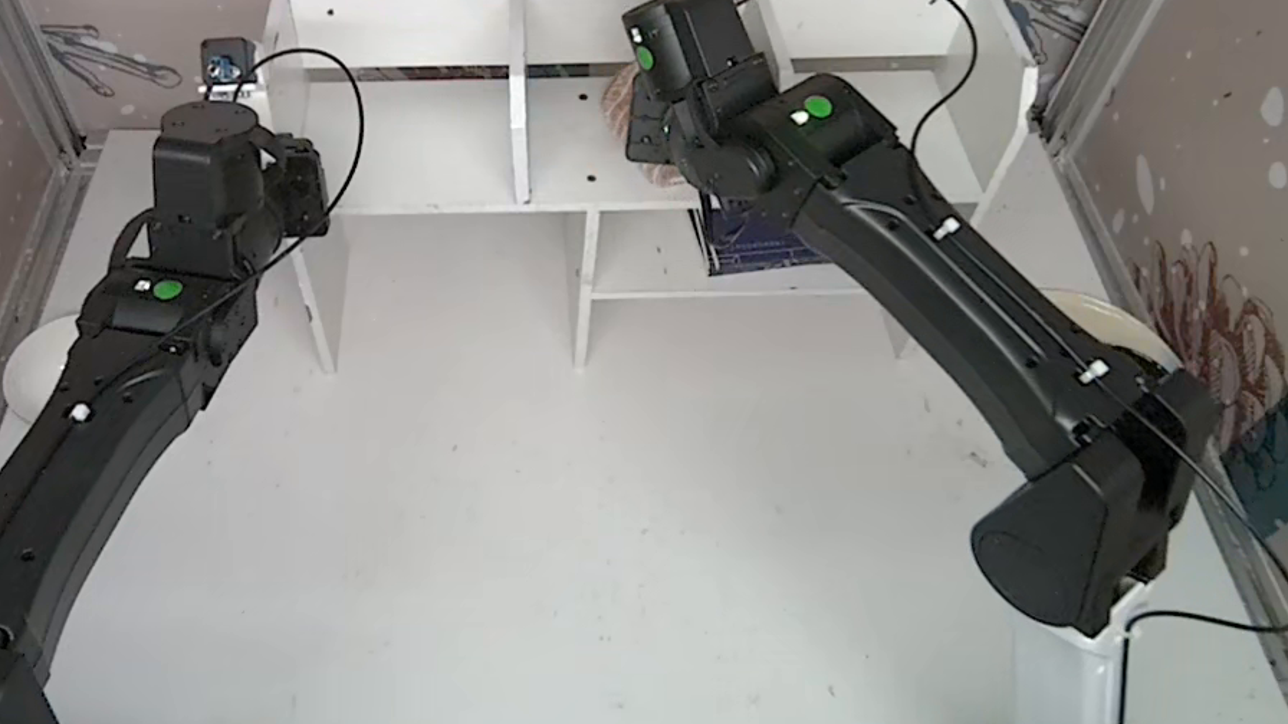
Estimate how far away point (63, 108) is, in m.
1.23
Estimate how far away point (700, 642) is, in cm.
86.5
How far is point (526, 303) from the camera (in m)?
1.08
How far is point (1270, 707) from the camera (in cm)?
83.0
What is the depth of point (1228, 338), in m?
1.00
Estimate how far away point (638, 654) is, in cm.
86.2
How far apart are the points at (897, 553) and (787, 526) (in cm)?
9.6
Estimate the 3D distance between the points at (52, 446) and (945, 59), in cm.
75.8
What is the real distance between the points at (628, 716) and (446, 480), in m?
0.25
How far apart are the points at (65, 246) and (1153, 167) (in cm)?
118.3
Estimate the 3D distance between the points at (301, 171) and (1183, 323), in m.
0.91
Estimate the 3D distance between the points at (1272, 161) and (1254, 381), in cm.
20.6
